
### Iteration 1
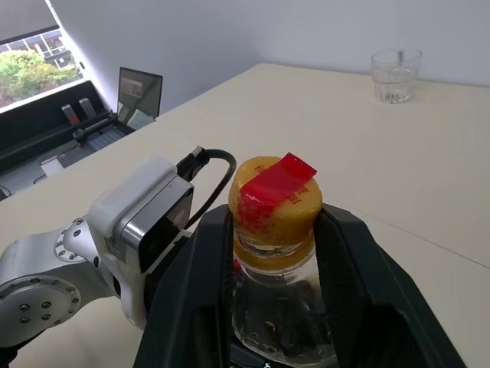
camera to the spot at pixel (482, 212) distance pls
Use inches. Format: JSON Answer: {"estimate_in": 13.0}
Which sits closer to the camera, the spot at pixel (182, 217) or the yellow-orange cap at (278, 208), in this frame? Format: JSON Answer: {"estimate": "yellow-orange cap at (278, 208)"}
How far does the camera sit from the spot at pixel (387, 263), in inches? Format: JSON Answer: {"estimate_in": 2.6}
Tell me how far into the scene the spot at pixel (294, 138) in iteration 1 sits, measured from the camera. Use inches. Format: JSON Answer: {"estimate_in": 21.3}

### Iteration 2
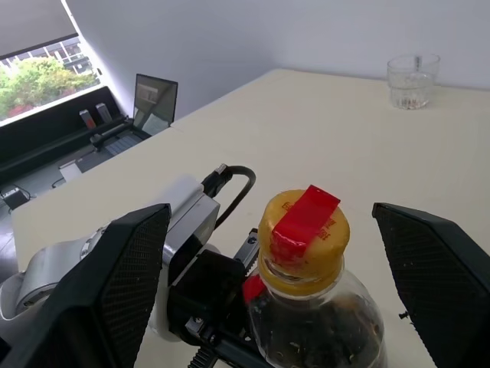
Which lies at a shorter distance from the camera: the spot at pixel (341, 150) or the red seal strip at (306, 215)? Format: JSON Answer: {"estimate": "red seal strip at (306, 215)"}

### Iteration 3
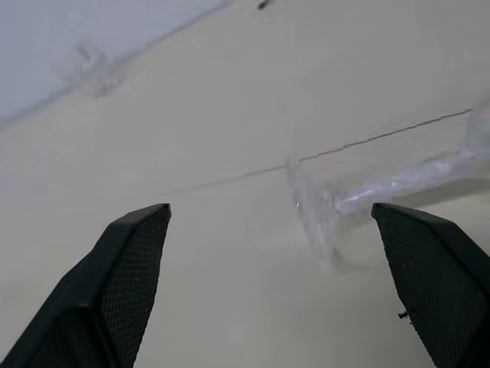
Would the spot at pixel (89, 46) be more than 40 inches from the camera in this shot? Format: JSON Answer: {"estimate": false}
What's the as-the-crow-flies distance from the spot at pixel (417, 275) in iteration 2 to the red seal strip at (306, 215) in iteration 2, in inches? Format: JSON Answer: {"estimate_in": 1.3}
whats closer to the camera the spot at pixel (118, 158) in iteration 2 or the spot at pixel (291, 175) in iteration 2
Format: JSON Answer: {"estimate": "spot at pixel (291, 175) in iteration 2"}
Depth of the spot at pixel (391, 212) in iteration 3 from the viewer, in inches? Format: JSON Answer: {"estimate_in": 3.6}
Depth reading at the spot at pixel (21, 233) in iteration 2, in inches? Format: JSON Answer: {"estimate_in": 21.8}
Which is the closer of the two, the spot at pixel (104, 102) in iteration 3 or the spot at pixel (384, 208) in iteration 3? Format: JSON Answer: {"estimate": "spot at pixel (384, 208) in iteration 3"}
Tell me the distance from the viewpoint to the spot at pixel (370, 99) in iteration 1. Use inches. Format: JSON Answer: {"estimate_in": 23.0}
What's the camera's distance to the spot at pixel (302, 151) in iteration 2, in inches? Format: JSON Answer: {"estimate_in": 20.7}
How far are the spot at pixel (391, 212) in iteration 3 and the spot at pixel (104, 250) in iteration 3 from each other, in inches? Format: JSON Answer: {"estimate_in": 3.2}
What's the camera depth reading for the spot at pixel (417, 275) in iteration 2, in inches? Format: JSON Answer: {"estimate_in": 3.1}
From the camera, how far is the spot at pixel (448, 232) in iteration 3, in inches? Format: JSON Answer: {"estimate_in": 2.8}
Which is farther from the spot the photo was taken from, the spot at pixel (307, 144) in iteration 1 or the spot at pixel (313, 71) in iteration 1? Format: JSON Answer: {"estimate": "spot at pixel (313, 71) in iteration 1"}
